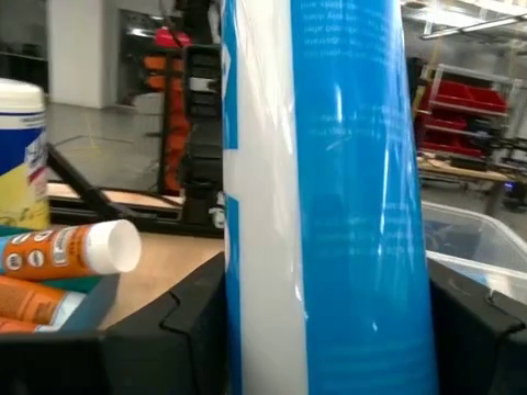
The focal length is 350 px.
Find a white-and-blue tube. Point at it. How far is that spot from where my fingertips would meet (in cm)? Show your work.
Where the fingertips would meet: pixel (317, 260), depth ≈ 10.9 cm
White-and-blue tube: pixel (328, 292), depth ≈ 6.8 cm
Ahead = object depth − fingertip depth = 6.8 − 10.9 = -4.1 cm
Right of the fingertips ≈ -0.2 cm
Down from the fingertips ≈ -0.1 cm
Total distance = √(ahead² + right² + down²) = √((-4.1)² + (-0.2)² + (-0.1)²) = 4.1 cm
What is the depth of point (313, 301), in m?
0.068
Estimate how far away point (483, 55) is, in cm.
465.6
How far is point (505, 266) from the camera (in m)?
0.357
